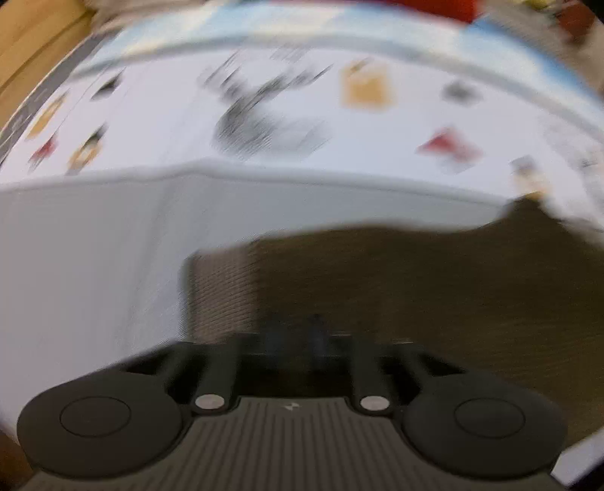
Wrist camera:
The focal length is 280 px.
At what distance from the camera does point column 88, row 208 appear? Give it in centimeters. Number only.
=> 25.2
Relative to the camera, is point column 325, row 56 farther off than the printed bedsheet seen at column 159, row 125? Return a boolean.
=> true
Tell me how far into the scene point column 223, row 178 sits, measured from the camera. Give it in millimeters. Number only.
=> 259
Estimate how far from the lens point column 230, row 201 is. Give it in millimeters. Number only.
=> 248
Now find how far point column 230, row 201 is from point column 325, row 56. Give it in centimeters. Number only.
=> 30.3
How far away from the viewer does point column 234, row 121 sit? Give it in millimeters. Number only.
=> 294
